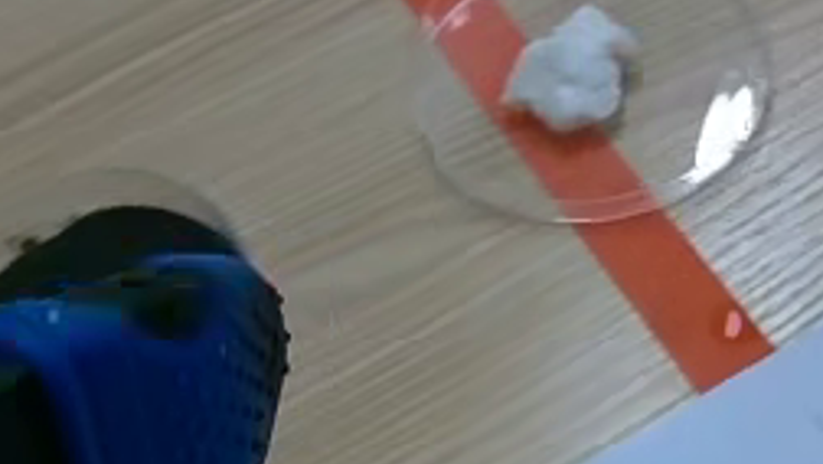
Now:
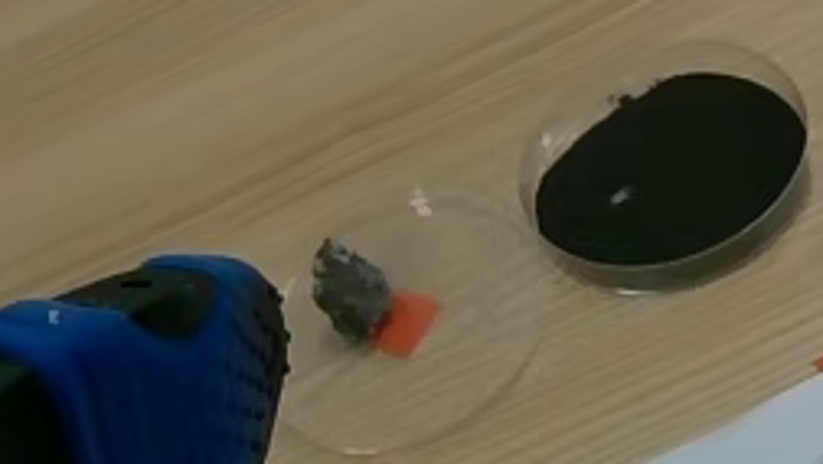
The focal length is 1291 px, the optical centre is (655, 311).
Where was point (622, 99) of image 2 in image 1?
[25, 243]
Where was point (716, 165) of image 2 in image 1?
hidden
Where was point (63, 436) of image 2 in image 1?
on the gripper
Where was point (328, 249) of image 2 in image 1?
out of view
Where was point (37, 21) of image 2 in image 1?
out of view
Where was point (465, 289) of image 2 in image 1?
out of view
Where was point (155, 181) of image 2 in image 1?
out of view
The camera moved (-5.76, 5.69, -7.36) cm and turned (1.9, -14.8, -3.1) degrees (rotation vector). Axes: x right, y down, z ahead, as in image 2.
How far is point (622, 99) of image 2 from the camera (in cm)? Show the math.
Same point in image 1: (25, 243)
Lens distortion: small
Corrected for the turn = (25, 243) rotated by (-1.9, 14.8, 3.1) degrees = (403, 267)
Disparity in x = 403 - 622 = -219 px
Pixels from centre = 403 - 655 = -252 px
Depth = (focal length * move right - pixels from centre * move ahead) / disparity = (1291 * (-5.76) - (-252) * (-7.36)) / (-219) = (-7436.16 - 1854.72) / (-219) = -9290.88 / (-219) = 42.4 cm
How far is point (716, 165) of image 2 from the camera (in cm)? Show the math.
Same point in image 1: hidden, so can't triangulate
Depth: about 38.5 cm
